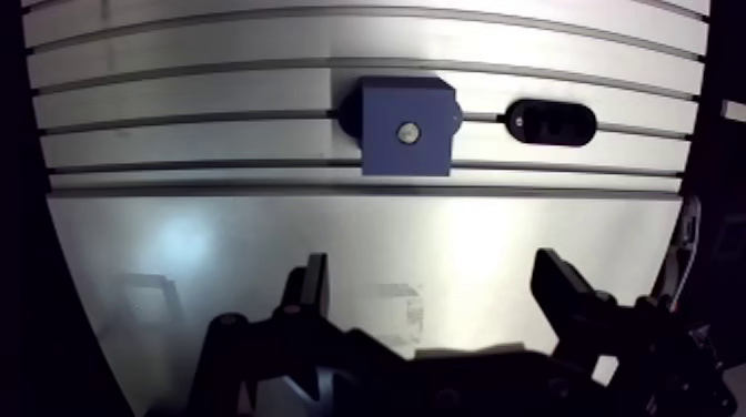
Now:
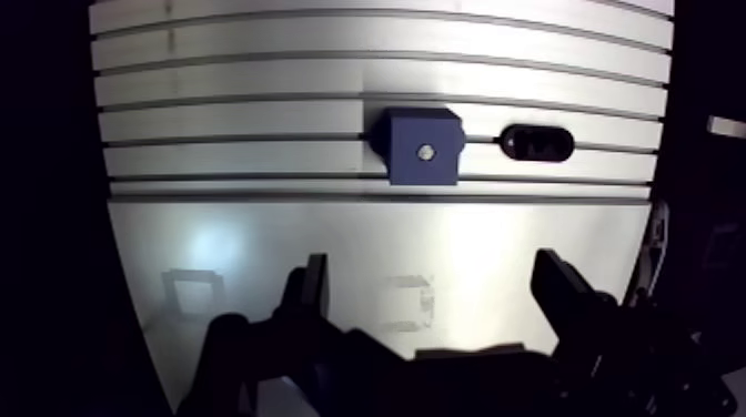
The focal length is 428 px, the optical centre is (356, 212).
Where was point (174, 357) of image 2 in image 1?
[135, 367]
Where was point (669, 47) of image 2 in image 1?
[707, 13]
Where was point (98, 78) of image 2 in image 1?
[31, 56]
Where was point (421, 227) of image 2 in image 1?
[405, 226]
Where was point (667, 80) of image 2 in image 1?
[704, 52]
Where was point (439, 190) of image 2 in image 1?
[427, 180]
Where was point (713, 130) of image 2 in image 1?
[726, 115]
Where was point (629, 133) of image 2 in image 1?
[660, 114]
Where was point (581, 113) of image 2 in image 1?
[603, 87]
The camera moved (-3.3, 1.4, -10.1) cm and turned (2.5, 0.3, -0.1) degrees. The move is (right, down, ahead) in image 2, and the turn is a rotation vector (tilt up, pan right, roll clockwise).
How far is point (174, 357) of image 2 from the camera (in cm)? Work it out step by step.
In image 1: (135, 367)
Lens distortion: too large to triangulate
Depth by eye ≈ 63.9 cm
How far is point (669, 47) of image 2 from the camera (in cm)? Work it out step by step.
In image 1: (707, 13)
Lens distortion: too large to triangulate
Depth by eye ≈ 44.6 cm
